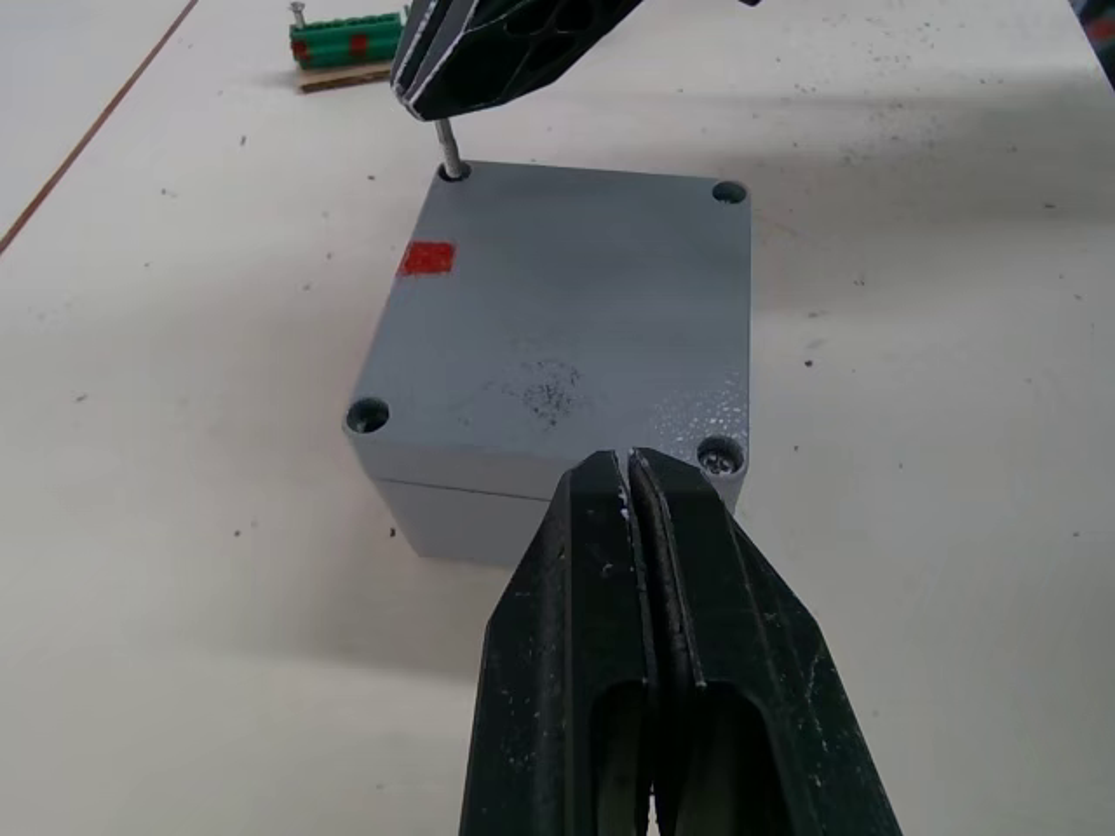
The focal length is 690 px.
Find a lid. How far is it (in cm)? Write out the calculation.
Location: (567, 330)
Opposite edges: (380, 321), (747, 347)
Apparent size = √((747 - 380)² + (347 - 321)²) = 368 px
Real size ≈ 6.8 cm
Distance from the camera = focal length · real size / apparent size = 690 · 6.8 / 368 = 12.8 cm
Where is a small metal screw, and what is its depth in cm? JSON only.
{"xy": [452, 152], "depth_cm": 15.1}
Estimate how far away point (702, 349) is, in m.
0.12
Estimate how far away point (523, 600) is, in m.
0.07
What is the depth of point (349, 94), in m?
0.27
